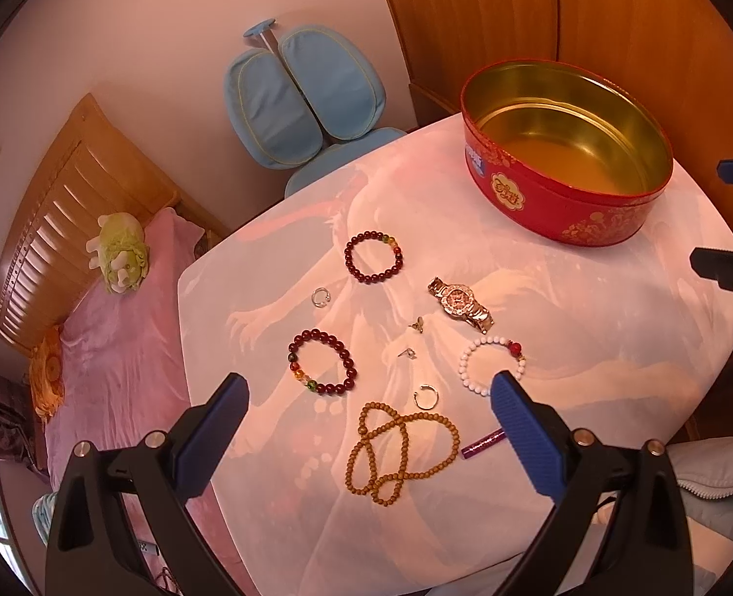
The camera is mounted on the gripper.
Q1. Find out if the green plush toy @ (119,254) is farther than 200 cm from the camera
Answer yes or no.
A1. No

Q2. Between the purple stick @ (484,444) and the pink cover @ (121,362), what's closest to the camera?
A2. The purple stick

Q3. By how much does the camera's distance to the blue chair @ (302,103) exceed its distance to the gold watch @ (460,305)?
A3. ~45.0 cm

Q4. Tell me which of the empty red tin @ (568,157) and the surface at (410,81) sits nearer to the lens.
A4. The empty red tin @ (568,157)

Q5. From where this photo was taken, how far away is the small table @ (592,314)?
A5. ~22.7 cm

